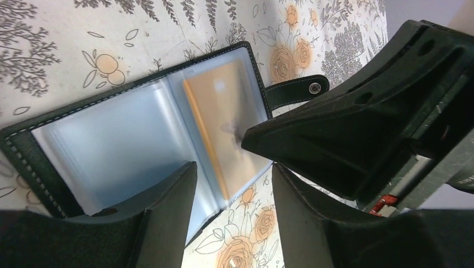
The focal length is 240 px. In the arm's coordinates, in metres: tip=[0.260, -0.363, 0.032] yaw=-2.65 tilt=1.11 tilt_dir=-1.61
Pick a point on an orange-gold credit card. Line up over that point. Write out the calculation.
Orange-gold credit card: pixel (218, 89)
Going straight down, the gripper lands at: (213, 164)
Offset right in the picture ≈ 0.004 m
Offset up in the picture ≈ 0.051 m
Picture right, in the arm's axes = (cos(yaw), sin(yaw)) = (cos(-2.65), sin(-2.65)) = (-0.882, -0.472)
Picture up, in the arm's axes = (-sin(yaw), cos(yaw)) = (0.472, -0.882)
Move = offset right × picture right + offset up × picture up = 0.004 × (-0.882, -0.472) + 0.051 × (0.472, -0.882) = (0.021, -0.047) m
New position = tip + move = (0.260, -0.363) + (0.021, -0.047) = (0.281, -0.410) m
Length of the move = √(0.021² + (-0.047)²) = 0.051 m
Lined up before the move (within 0.02 m)? 0.051 ≥ 0.02, so no
